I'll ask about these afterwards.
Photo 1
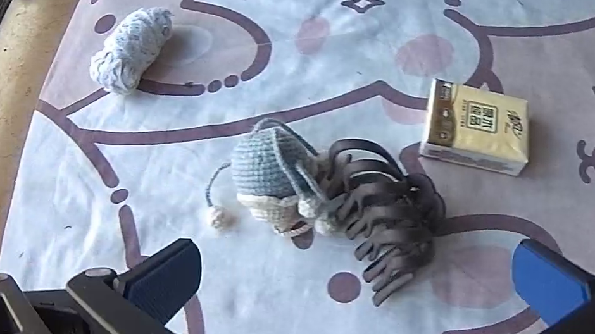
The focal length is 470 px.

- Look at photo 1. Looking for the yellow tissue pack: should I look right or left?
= right
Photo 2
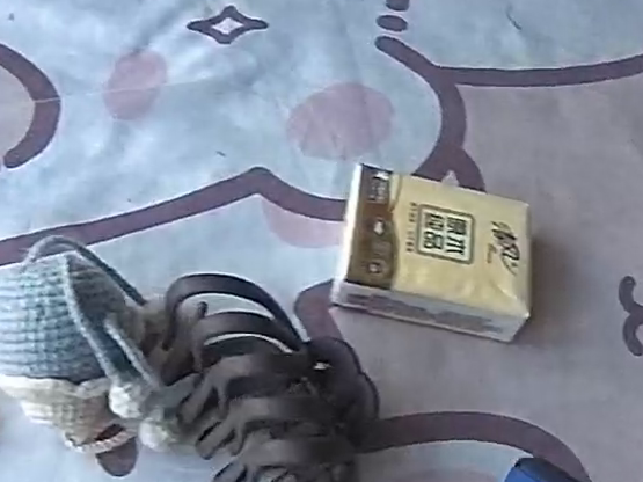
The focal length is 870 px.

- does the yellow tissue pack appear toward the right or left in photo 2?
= right
